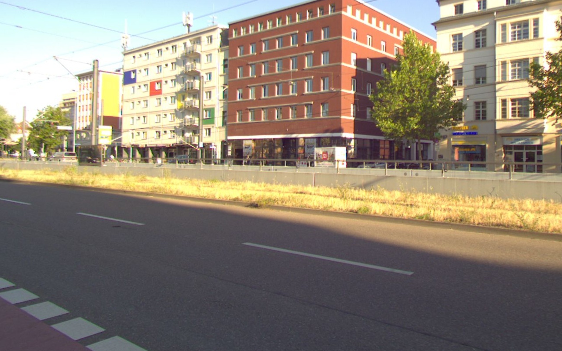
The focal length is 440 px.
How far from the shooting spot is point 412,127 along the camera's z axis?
34.6 meters

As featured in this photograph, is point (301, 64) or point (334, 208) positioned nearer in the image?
point (334, 208)

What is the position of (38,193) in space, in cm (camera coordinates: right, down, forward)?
(-870, 60, 1709)

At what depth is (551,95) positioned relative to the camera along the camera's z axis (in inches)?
1051

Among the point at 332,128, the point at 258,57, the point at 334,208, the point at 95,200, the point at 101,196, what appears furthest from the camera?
the point at 258,57

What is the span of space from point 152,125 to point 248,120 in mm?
24908

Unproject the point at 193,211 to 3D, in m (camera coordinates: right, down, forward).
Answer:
(-2.13, 0.86, 11.30)

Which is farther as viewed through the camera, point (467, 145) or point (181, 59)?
point (181, 59)

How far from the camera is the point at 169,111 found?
75.7 meters

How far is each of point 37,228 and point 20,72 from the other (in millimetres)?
19648

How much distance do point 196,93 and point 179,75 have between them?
521 centimetres

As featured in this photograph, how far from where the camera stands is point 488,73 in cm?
3887

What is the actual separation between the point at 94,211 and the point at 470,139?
36790 millimetres

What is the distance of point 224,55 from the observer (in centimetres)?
6598

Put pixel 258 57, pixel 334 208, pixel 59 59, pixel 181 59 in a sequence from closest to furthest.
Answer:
pixel 334 208 → pixel 59 59 → pixel 258 57 → pixel 181 59

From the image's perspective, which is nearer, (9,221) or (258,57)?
(9,221)

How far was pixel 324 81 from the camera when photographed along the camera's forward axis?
52.6m

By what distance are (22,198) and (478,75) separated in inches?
1486

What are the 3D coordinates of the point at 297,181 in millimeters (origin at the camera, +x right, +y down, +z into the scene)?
(670, 208, 16850)

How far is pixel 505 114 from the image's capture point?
37468mm

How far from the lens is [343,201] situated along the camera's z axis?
12217 mm

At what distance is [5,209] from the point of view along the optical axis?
491 inches

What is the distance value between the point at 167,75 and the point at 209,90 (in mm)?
12600
